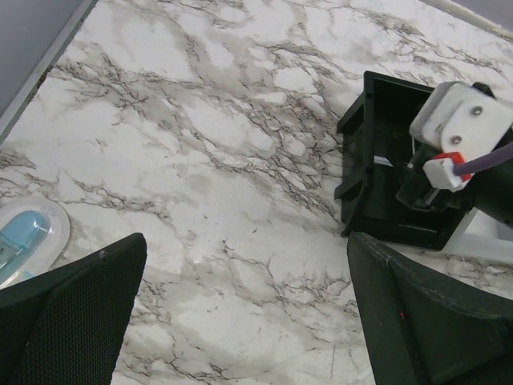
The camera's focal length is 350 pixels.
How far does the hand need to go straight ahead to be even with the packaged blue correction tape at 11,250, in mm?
around 79 millimeters
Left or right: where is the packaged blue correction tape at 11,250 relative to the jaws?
left
